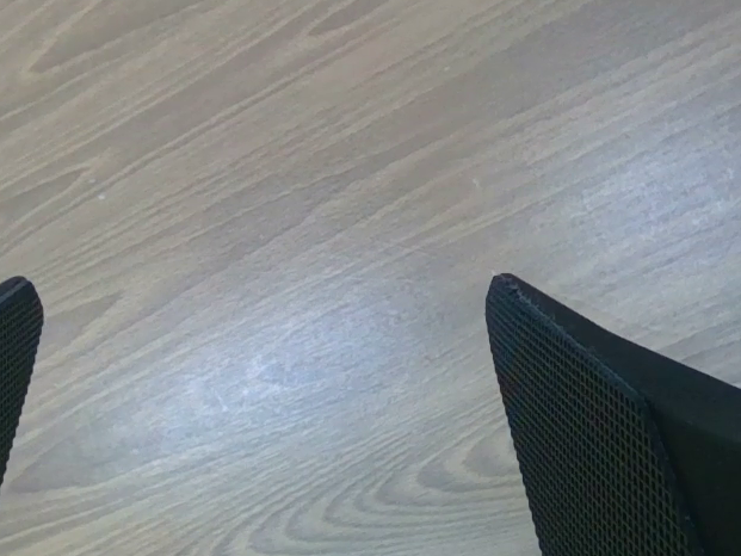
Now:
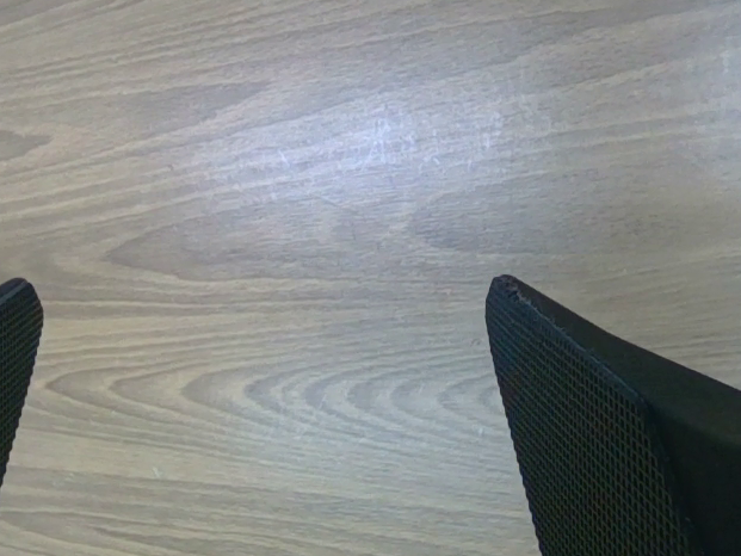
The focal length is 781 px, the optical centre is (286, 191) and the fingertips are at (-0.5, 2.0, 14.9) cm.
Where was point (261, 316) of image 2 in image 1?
[159, 497]
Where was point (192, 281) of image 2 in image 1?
[92, 486]
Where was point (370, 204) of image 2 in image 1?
[228, 366]
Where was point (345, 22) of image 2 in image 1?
[172, 227]
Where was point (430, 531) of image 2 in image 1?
out of view
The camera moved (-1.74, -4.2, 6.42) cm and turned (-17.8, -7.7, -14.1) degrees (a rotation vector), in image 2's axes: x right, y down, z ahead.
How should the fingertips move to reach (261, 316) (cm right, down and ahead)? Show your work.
Same point in image 1: (159, 497)
Lens distortion: small
With the camera's turn undone = (159, 497) rotated by (17.8, 7.7, 14.1) degrees = (233, 215)
Disparity in y = 215 − 316 = -101 px
Pixels from centre = 215 − 191 = 24 px
Depth = (focal length × move down − pixels from centre × move ahead) ÷ disparity = (781 × (-4.2) − 24 × 6.42) ÷ (-101) = (-3280.2 − 154.08) ÷ (-101) = -3434.28 ÷ (-101) = 34.0 cm
Right of the camera = (x − centre x) × depth ÷ focal length = (261 − 286) × 34.0 ÷ 781 = -1.1 cm
Down from the camera = (y − centre y) × depth ÷ focal length = (316 − 191) × 34.0 ÷ 781 = 5.4 cm
Offset = (right, down, depth) − fingertips = (-1.1, 5.4, 34.0) − (-0.5, 2.0, 14.9) = (-0.6, 3.4, 19.1) cm
Between the fingers? no
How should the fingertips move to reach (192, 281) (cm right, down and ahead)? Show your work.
Same point in image 1: (92, 486)
Lens distortion: small
With the camera's turn undone = (92, 486) rotated by (17.8, 7.7, 14.1) degrees = (176, 190)
Disparity in y = 190 − 281 = -91 px
Pixels from centre = 190 − 191 = -1 px
Depth = (focal length × move down − pixels from centre × move ahead) ÷ disparity = (781 × (-4.2) − (-1) × 6.42) ÷ (-91) = (-3280.2 − (-6.42)) ÷ (-91) = -3273.78 ÷ (-91) = 36.0 cm
Right of the camera = (x − centre x) × depth ÷ focal length = (192 − 286) × 36.0 ÷ 781 = -4.3 cm
Down from the camera = (y − centre y) × depth ÷ focal length = (281 − 191) × 36.0 ÷ 781 = 4.1 cm
Offset = (right, down, depth) − fingertips = (-4.3, 4.1, 36.0) − (-0.5, 2.0, 14.9) = (-3.8, 2.1, 21.1) cm
Between the fingers? no
